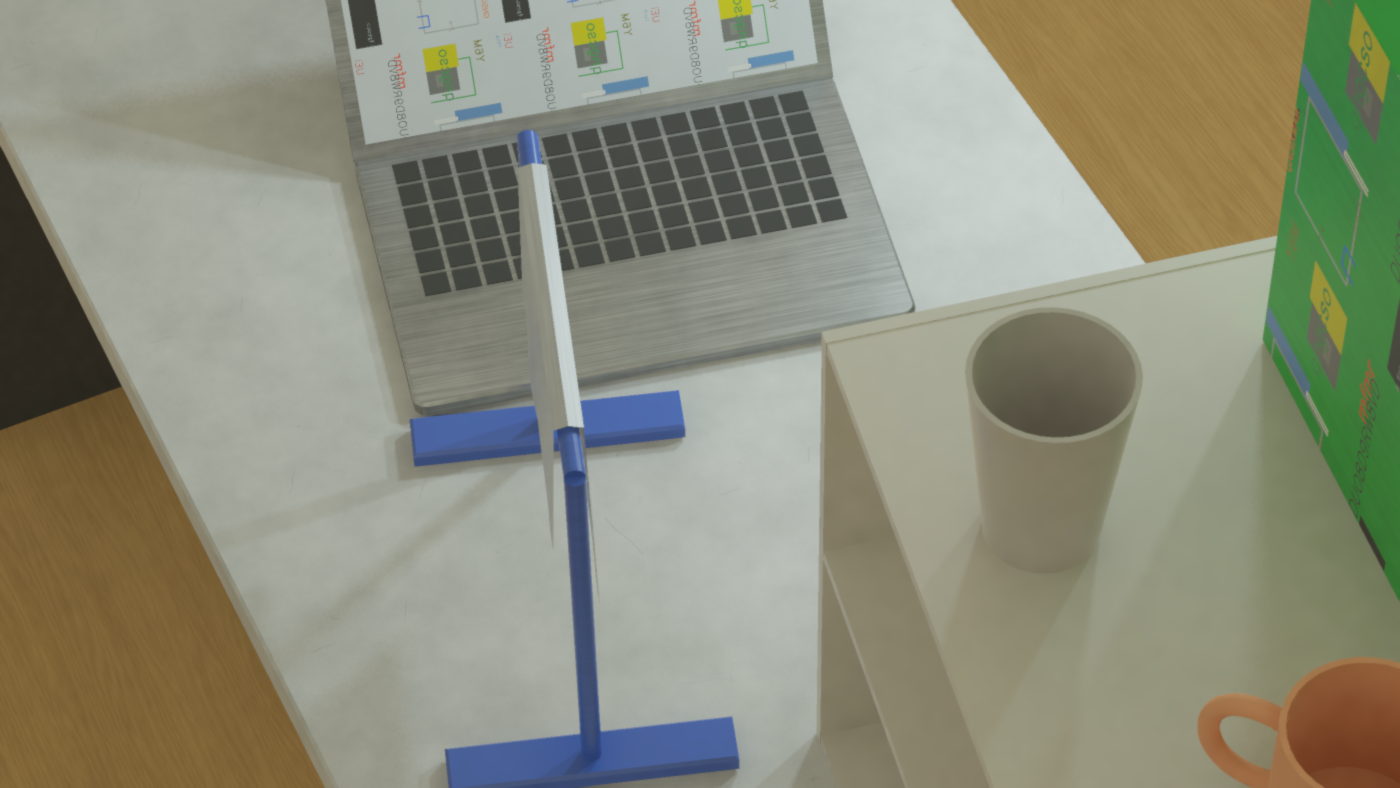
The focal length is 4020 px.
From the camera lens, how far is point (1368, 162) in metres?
1.761

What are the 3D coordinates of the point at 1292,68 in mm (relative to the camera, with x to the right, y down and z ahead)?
(520, -286, 3529)

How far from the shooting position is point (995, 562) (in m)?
1.876

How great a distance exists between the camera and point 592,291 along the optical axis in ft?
7.957

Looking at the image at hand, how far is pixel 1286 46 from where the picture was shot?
11.637 feet

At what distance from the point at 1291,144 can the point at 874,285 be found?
599 millimetres

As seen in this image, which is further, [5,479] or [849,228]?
[5,479]

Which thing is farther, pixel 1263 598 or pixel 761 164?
pixel 761 164

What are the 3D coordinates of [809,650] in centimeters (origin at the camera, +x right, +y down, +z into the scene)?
(6.2, 14.5, 226.6)

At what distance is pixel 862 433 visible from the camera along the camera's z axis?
192.7 cm

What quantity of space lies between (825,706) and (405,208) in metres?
0.466

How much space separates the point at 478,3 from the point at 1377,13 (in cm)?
87.6

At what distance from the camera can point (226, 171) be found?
2510 mm

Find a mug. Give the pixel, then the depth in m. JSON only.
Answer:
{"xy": [1319, 729], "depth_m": 1.767}

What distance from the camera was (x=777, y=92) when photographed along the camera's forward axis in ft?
8.300

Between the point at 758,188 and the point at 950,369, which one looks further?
the point at 758,188

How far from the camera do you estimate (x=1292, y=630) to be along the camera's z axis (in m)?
1.848

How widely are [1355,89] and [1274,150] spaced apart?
5.663ft
